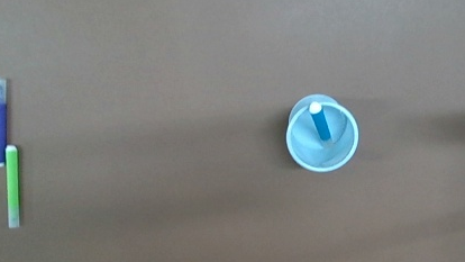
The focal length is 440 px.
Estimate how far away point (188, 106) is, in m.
0.635
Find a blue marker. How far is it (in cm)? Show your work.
Position in the image: (0, 83)
Edge pixels: (0, 79), (0, 166)
Size in pixels = 166 - 79 = 87 px
True size ≈ 13.1 cm
Distance = focal length × true size / size in pixels = 440 × 13.1 / 87 = 66.3 cm
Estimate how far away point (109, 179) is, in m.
0.667
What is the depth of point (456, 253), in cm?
68.5
